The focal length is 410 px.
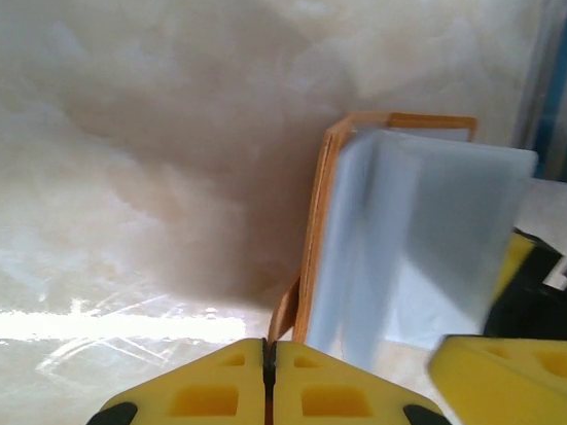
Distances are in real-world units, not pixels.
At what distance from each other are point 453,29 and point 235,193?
0.427ft

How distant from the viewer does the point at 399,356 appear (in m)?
0.250

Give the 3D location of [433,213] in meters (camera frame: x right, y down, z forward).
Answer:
(0.056, 0.000, 0.154)

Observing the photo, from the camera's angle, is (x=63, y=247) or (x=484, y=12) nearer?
(x=63, y=247)

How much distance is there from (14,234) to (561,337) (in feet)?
0.696

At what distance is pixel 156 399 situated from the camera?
0.063 metres

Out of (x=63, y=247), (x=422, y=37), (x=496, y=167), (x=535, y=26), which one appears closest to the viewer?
(x=63, y=247)

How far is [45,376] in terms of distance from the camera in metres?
0.132

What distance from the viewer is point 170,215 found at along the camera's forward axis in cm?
14.0

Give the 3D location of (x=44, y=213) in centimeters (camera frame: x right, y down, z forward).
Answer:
(-7.2, 0.0, 11.8)

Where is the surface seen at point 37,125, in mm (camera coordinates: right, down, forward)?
(-69, -25, 110)

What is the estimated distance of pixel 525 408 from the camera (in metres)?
0.103

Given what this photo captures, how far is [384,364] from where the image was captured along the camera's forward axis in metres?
0.243

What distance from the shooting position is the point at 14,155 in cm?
10.9

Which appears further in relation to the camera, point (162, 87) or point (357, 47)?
point (357, 47)

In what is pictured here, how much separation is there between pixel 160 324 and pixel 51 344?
3.7 centimetres

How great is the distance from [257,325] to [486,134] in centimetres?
16.4

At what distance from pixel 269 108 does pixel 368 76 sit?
0.164 feet

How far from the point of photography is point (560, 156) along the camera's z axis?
0.235 m

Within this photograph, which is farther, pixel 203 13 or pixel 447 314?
pixel 447 314

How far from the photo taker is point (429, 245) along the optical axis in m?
0.159

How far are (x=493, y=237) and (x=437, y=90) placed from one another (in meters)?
0.079

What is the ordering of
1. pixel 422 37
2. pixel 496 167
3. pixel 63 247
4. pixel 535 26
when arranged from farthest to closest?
pixel 535 26 → pixel 422 37 → pixel 496 167 → pixel 63 247
